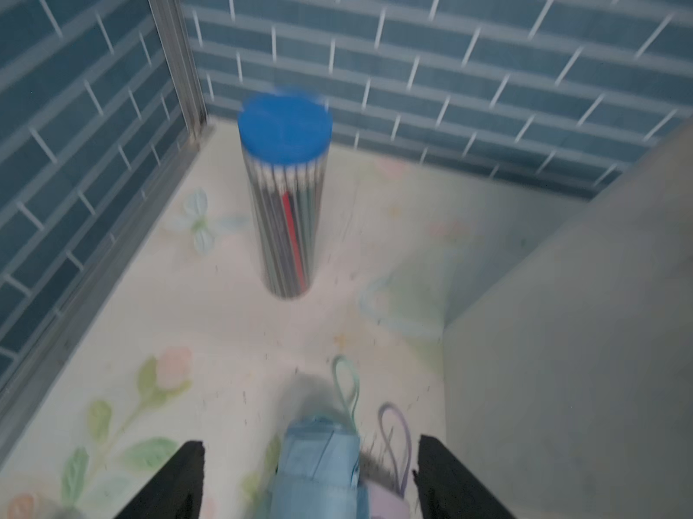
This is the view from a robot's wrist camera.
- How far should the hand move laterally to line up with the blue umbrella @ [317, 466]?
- 6 millimeters to the right.
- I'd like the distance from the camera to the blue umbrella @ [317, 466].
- 223 millimeters.
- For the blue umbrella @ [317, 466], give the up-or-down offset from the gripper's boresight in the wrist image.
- 133 millimeters down.
